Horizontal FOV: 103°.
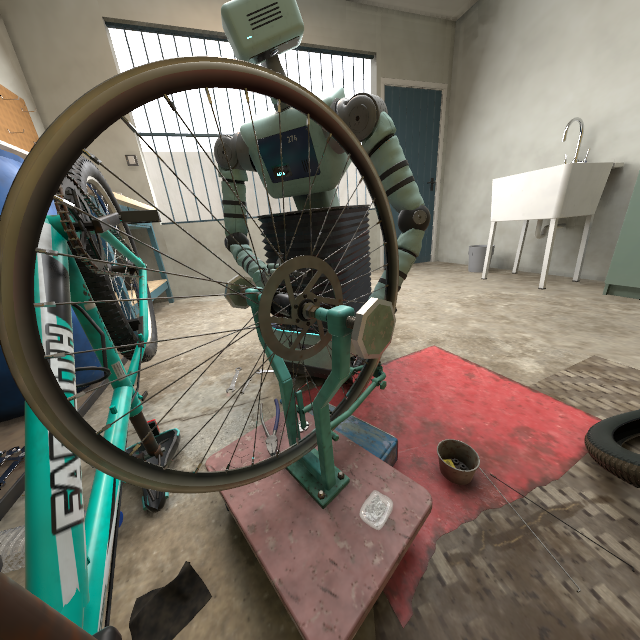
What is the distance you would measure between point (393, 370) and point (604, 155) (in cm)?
250.1

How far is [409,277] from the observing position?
2782 millimetres

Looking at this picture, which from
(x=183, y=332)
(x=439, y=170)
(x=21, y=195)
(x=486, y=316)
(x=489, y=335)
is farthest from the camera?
(x=439, y=170)

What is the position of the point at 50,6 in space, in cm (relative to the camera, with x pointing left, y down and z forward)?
(196.5, -228.5, 183.1)

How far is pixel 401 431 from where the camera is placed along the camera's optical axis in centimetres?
76.0

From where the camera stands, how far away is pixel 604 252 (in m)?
2.01

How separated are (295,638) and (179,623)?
0.647ft

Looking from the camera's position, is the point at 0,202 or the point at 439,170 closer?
the point at 0,202

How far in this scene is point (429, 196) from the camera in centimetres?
332.2

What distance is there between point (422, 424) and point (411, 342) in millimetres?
589

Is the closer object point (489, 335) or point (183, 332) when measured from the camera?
point (489, 335)

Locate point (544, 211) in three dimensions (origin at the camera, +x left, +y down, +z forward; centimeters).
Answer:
(-164.8, -79.7, 184.5)

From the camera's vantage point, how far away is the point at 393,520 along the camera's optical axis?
17.25 inches

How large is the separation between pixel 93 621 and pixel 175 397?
82.0 centimetres

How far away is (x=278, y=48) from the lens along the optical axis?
628 mm

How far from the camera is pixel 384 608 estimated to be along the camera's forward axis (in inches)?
16.35

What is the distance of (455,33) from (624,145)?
2277mm

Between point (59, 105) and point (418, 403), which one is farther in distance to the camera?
point (59, 105)

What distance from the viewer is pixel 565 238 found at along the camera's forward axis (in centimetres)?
222.2

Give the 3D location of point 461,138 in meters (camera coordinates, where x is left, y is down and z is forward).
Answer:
(-1.668, -2.139, 2.961)

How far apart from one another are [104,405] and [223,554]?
0.85m

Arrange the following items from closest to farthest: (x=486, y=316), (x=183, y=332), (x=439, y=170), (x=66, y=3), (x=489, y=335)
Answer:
(x=489, y=335), (x=486, y=316), (x=183, y=332), (x=66, y=3), (x=439, y=170)

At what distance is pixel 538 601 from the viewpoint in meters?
0.41
